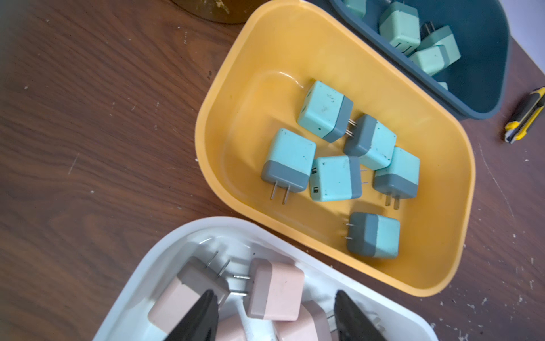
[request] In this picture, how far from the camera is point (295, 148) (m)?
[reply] 0.177 m
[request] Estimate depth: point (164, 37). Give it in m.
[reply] 0.181 m
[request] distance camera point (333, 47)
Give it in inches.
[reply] 7.0 in
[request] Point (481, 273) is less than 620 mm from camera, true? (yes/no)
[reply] Yes
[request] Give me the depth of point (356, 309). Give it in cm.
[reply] 7.7 cm
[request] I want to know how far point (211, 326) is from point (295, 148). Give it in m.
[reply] 0.138 m
